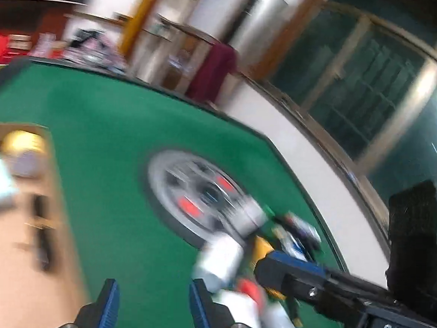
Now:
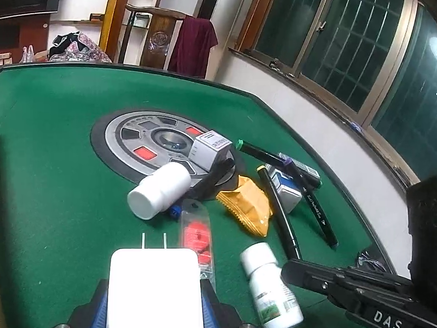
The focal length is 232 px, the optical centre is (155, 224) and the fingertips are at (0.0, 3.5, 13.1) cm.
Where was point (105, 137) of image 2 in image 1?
[152, 181]
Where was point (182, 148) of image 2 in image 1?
[216, 202]
